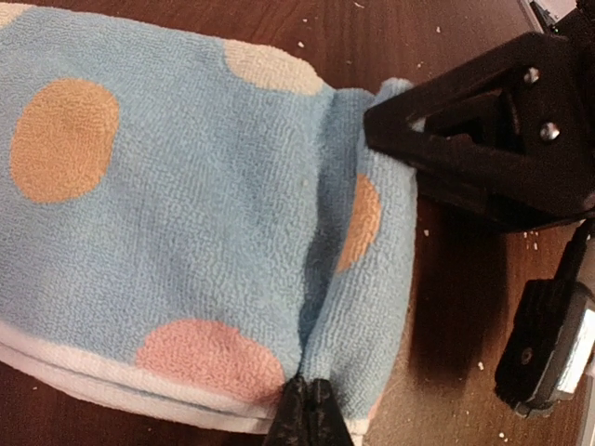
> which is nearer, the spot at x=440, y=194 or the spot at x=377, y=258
The spot at x=377, y=258.
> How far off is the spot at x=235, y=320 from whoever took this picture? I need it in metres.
0.083 m.
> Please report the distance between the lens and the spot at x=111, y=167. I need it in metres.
0.081 m.
